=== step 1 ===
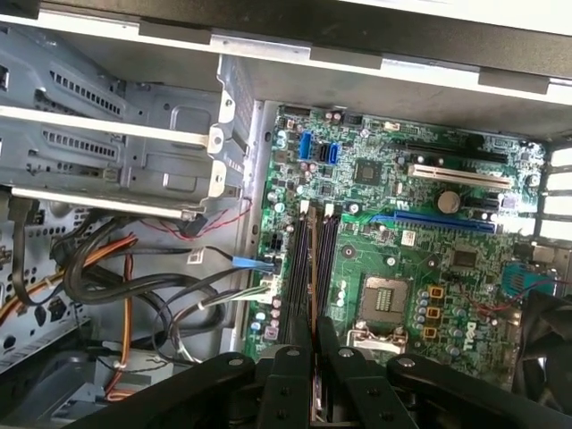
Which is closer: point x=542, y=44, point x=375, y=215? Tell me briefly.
Point x=542, y=44, I think.

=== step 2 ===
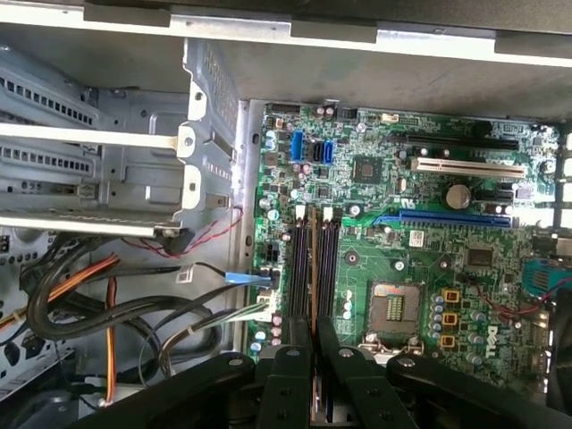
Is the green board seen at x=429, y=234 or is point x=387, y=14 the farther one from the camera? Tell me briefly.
Probably the green board seen at x=429, y=234.

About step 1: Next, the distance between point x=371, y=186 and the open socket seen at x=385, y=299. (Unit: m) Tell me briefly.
Close to 0.100 m.

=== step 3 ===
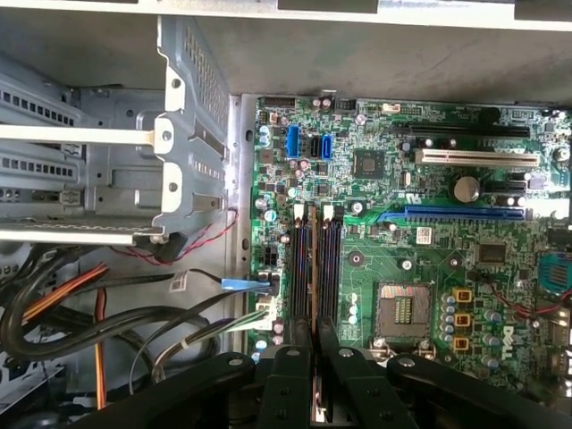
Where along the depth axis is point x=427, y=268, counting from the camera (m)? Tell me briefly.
Somewhere near 0.270 m.

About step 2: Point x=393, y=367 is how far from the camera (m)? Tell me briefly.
That's 0.106 m.

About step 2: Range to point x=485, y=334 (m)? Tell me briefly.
It's roughly 0.289 m from the lens.

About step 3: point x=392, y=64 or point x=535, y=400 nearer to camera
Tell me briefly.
Pretty sure it's point x=392, y=64.

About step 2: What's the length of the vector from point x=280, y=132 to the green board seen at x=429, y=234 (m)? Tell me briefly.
I get 0.145 m.

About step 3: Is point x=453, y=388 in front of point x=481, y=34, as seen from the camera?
yes

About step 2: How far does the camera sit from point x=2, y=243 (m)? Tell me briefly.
It's 0.217 m away.

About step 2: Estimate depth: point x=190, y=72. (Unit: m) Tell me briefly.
0.141 m.

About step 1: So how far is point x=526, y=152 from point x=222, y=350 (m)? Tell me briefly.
Around 0.323 m.

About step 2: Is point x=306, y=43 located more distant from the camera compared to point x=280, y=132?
no

